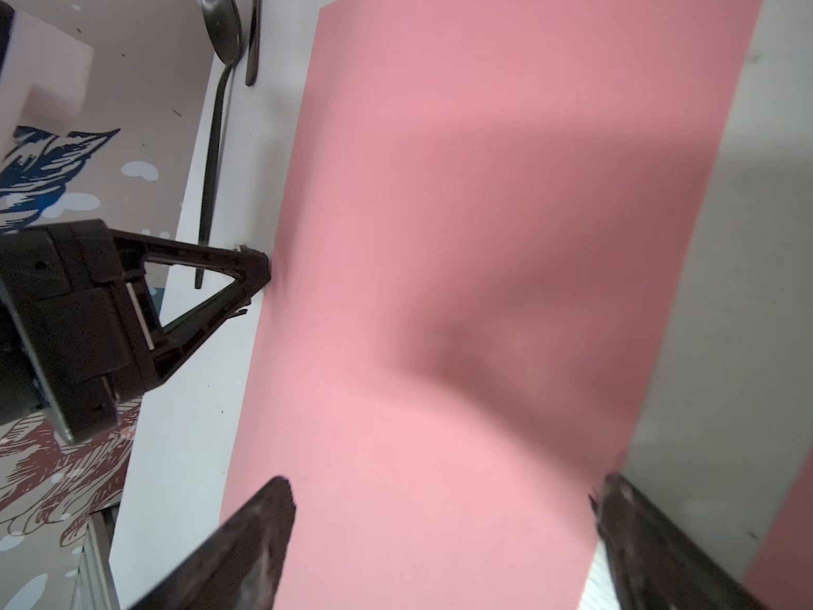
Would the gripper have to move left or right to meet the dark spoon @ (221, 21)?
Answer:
left
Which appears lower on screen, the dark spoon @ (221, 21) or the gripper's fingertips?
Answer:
the gripper's fingertips
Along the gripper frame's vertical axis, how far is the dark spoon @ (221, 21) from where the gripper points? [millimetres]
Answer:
up: 135
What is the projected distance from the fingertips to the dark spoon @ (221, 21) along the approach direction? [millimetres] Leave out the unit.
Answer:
229
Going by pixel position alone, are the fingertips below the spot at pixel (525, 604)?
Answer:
no
